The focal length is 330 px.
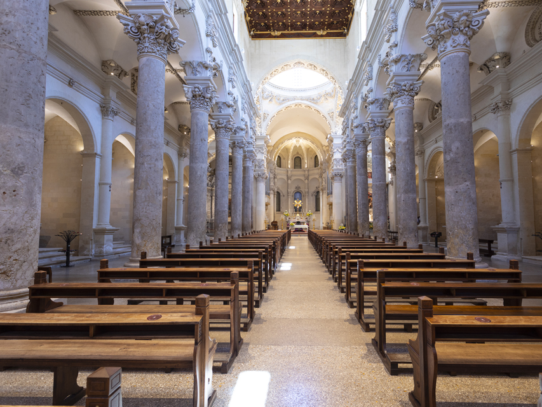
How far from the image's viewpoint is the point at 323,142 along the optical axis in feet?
116

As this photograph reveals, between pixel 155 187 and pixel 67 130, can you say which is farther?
pixel 67 130

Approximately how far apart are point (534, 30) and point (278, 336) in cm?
1222

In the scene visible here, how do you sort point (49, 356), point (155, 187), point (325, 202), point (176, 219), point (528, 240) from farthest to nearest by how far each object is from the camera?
point (325, 202) → point (176, 219) → point (528, 240) → point (155, 187) → point (49, 356)

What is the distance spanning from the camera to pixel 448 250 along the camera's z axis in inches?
262

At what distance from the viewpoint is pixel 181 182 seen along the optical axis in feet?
65.9

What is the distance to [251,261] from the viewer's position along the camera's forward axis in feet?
14.7

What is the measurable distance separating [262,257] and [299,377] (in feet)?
11.0

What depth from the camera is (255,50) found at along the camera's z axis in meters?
22.9

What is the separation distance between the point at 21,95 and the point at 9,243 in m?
1.63

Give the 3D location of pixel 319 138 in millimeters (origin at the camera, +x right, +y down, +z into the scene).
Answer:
(5211, -6994, 35758)

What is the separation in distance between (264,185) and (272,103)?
6951 mm

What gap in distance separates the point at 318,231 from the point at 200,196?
11.2 meters

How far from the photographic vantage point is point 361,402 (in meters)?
2.42

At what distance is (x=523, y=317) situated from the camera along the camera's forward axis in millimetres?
2065

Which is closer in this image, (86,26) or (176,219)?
(86,26)

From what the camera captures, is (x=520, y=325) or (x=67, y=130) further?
(x=67, y=130)

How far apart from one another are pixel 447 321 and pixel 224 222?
12.7 meters

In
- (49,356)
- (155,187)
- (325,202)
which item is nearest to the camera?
(49,356)

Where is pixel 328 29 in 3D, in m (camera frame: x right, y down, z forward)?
(3.80, -11.36, 21.76)

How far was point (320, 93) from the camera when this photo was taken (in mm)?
27545

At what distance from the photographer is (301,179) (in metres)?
45.6

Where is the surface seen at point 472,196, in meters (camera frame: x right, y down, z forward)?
(3.79, -0.14, 6.15)
